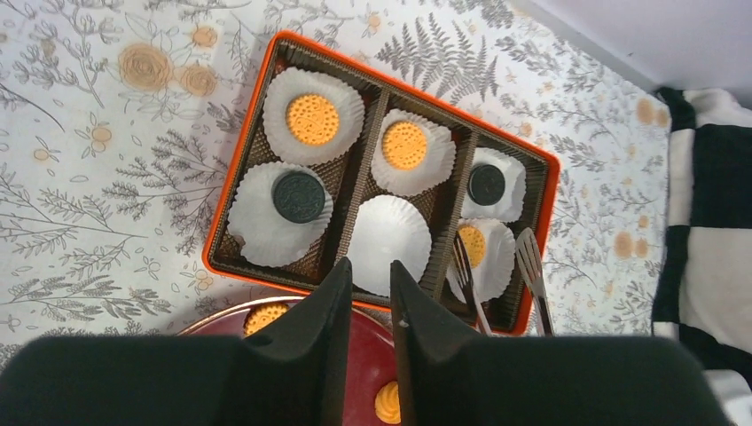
Input: In this picture, how far from the camera is the orange cookie? Answer in centimetres. Leave out the unit.
Output: 42.3
Input: Right or left: which way to slide the gripper toward the orange cookie?
Output: right
Input: Is the orange box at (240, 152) further left than the gripper is?
Output: yep
Input: The orange box — how far ahead of the fingertips along the approach axis? Answer in centimetres. Leave out the unit.
Output: 14.3
